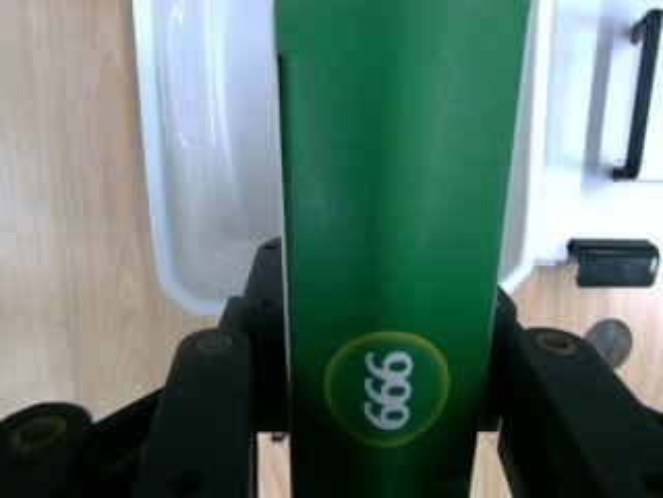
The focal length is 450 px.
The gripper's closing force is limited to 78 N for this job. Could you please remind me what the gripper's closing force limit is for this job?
78 N
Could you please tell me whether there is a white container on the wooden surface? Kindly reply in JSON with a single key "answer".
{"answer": "yes"}
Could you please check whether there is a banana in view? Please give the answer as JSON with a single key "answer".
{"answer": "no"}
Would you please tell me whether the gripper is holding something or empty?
The gripper is holding something between its jaws.
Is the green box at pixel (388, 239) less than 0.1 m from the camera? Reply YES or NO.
YES
